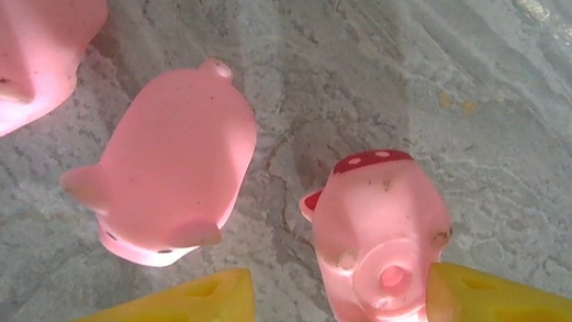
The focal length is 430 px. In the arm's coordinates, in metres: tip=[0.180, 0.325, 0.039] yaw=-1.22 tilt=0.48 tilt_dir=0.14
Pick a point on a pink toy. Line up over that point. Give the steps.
Pink toy: at (45, 8)
Spot straight below the gripper: (341, 287)
Error right in the image ≈ -0.060 m
Error up in the image ≈ 0.060 m
Image right, in the arm's axes = (cos(yaw), sin(yaw)) = (cos(-1.22), sin(-1.22)) = (0.344, -0.939)
Image up, in the arm's axes = (-sin(yaw), cos(yaw)) = (0.939, 0.344)
Move = error right * image right + error up * image up = -0.060 * (0.344, -0.939) + 0.060 * (0.939, 0.344) = (0.036, 0.077) m
Goal = tip + move = (0.180, 0.325) + (0.036, 0.077) = (0.216, 0.402) m
Distance to move = sqrt(0.036^2 + 0.077^2) = 0.085 m
Lined up already (within 0.02 m)? 0.085 >= 0.02, so no
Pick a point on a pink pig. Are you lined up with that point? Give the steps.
Pink pig: at (163, 187)
Spot straight below the gripper: (341, 287)
Error right in the image ≈ -0.037 m
Error up in the image ≈ 0.023 m
Image right, in the arm's axes = (cos(yaw), sin(yaw)) = (cos(-1.22), sin(-1.22)) = (0.344, -0.939)
Image up, in the arm's axes = (-sin(yaw), cos(yaw)) = (0.939, 0.344)
Move = error right * image right + error up * image up = -0.037 * (0.344, -0.939) + 0.023 * (0.939, 0.344) = (0.009, 0.043) m
Goal = tip + move = (0.180, 0.325) + (0.009, 0.043) = (0.189, 0.368) m
Distance to move = sqrt(0.009^2 + 0.043^2) = 0.044 m
Lined up (within 0.02 m)? 0.044 >= 0.02, so no
